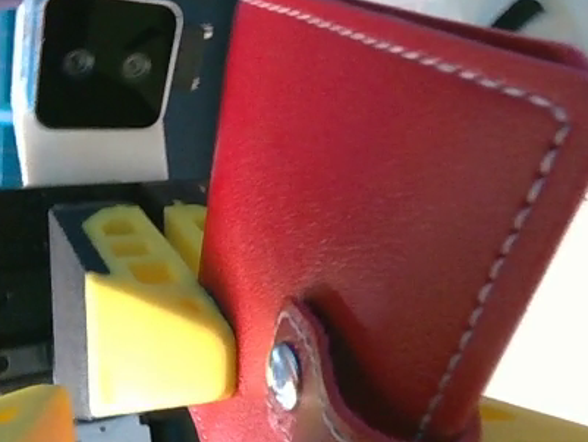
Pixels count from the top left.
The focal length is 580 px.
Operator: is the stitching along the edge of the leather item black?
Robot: No, it's whitish.
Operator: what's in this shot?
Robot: A close-up of a red leather wallet with pale stitching and a metal snap, next to yellow gripper-like parts and a white device with a black panel holding two round lenses.
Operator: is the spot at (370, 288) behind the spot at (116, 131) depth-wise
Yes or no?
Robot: No.
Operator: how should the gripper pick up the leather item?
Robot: Grip it gently across its thickness, keeping clear of the snap strap so it doesn't pop open or get scuffed.
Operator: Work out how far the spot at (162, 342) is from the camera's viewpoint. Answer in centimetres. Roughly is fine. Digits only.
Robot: 12
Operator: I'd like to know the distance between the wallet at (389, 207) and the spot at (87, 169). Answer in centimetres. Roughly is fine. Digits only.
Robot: 14
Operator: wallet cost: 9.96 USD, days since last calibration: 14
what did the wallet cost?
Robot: 9.96 USD
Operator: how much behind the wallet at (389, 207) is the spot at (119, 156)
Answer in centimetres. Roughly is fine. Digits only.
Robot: 11
